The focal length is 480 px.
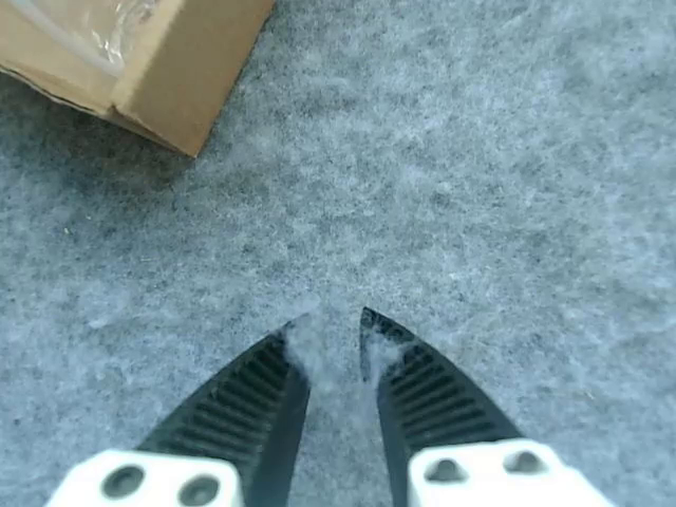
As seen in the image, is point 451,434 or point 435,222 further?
point 435,222

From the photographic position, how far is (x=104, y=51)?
0.489ft

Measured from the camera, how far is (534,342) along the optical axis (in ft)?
0.419

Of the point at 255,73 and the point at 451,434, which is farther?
the point at 255,73

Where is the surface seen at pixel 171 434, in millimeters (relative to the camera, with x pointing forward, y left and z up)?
(90, 31, -34)

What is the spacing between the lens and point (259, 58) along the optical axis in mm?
144

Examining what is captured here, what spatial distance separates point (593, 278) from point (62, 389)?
0.156 metres

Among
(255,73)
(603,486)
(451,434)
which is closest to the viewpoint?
(451,434)

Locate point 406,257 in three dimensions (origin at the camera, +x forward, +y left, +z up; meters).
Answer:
(0.134, -0.019, -0.002)

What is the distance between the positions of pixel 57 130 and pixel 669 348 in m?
0.188

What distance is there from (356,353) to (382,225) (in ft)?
0.121

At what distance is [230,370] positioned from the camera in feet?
0.357

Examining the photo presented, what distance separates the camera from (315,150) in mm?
140

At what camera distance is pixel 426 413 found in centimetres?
9.4

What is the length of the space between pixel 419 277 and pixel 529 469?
0.063 m

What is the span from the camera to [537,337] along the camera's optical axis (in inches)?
5.03

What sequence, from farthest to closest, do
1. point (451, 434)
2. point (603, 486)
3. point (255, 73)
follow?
point (255, 73), point (603, 486), point (451, 434)

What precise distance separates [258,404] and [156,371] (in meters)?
0.056

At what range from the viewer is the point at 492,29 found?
135 millimetres

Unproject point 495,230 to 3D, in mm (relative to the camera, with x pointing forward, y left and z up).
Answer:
(131, -44, 6)

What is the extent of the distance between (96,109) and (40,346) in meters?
0.082

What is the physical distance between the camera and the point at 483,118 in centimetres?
13.4
